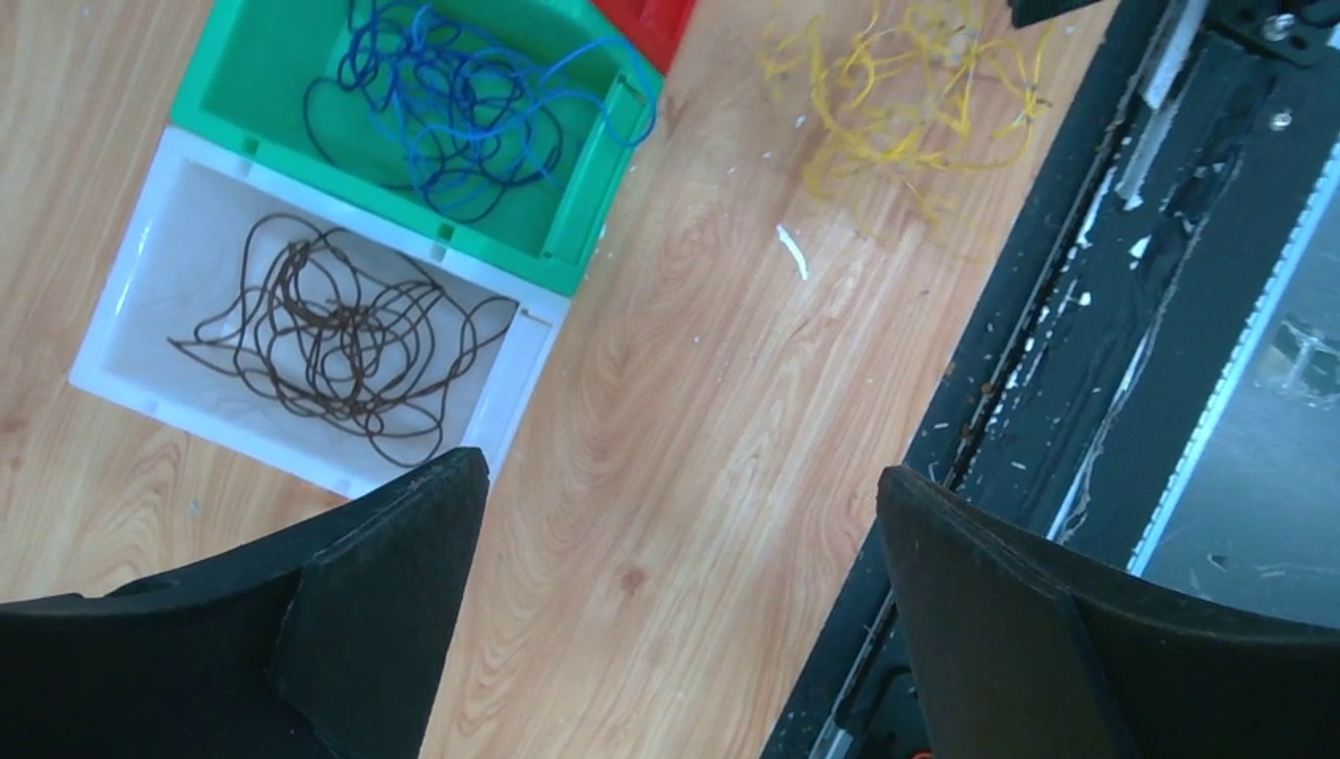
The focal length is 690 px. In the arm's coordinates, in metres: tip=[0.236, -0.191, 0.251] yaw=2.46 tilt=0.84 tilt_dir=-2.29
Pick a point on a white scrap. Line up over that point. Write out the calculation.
White scrap: pixel (784, 236)
Where the gripper would land: (665, 405)
Gap right in the image ≈ 0.066 m
Gap up in the image ≈ 0.096 m
Image right, in the arm's axes = (cos(yaw), sin(yaw)) = (cos(2.46), sin(2.46)) = (-0.777, 0.630)
Image up, in the arm's axes = (-sin(yaw), cos(yaw)) = (-0.630, -0.777)
Move = gap right * image right + gap up * image up = 0.066 * (-0.777, 0.630) + 0.096 * (-0.630, -0.777) = (-0.112, -0.033) m
Target = tip + move = (0.236, -0.191) + (-0.112, -0.033) = (0.124, -0.224) m
Length of the move = sqrt((-0.112)^2 + (-0.033)^2) = 0.117 m
Already lined up (within 0.02 m)? 0.117 >= 0.02, so no
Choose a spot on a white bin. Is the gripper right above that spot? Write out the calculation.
White bin: pixel (207, 196)
Where the gripper would land: (665, 405)
Gap right in the image ≈ -0.213 m
Gap up in the image ≈ 0.098 m
Image right, in the arm's axes = (cos(yaw), sin(yaw)) = (cos(2.46), sin(2.46)) = (-0.777, 0.630)
Image up, in the arm's axes = (-sin(yaw), cos(yaw)) = (-0.630, -0.777)
Move = gap right * image right + gap up * image up = -0.213 * (-0.777, 0.630) + 0.098 * (-0.630, -0.777) = (0.104, -0.210) m
Target = tip + move = (0.236, -0.191) + (0.104, -0.210) = (0.340, -0.401) m
Length of the move = sqrt(0.104^2 + (-0.210)^2) = 0.234 m
Lined up (within 0.02 m)? 0.234 >= 0.02, so no
